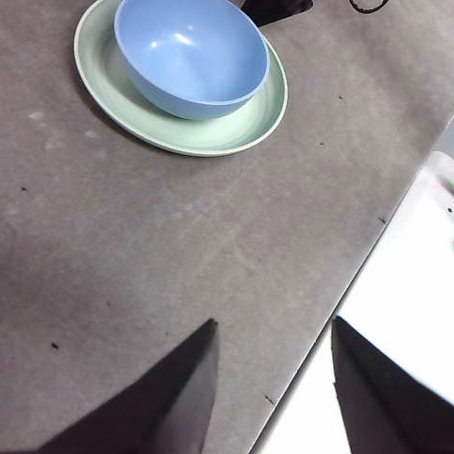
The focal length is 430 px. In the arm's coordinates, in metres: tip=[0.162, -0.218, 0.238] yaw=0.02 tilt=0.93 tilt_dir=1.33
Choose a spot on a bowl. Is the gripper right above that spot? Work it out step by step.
Bowl: pixel (192, 56)
Going straight down, the gripper lands at: (178, 420)
Error right in the picture ~ -0.025 m, ignoring height (the point only appears right of the landing spot because of the viewpoint)
Error up in the picture ~ 0.336 m
Picture right, in the arm's axes = (cos(yaw), sin(yaw)) = (cos(0.02), sin(0.02)) = (1.000, 0.020)
Picture up, in the arm's axes = (-sin(yaw), cos(yaw)) = (-0.020, 1.000)
Move = error right * picture right + error up * picture up = -0.025 * (1.000, 0.020) + 0.336 * (-0.020, 1.000) = (-0.032, 0.336) m
Target = tip + move = (0.162, -0.218) + (-0.032, 0.336) = (0.130, 0.118) m
Distance to move = sqrt((-0.032)**2 + 0.336**2) = 0.338 m
Lined up (within 0.02 m)? 0.338 >= 0.02, so no
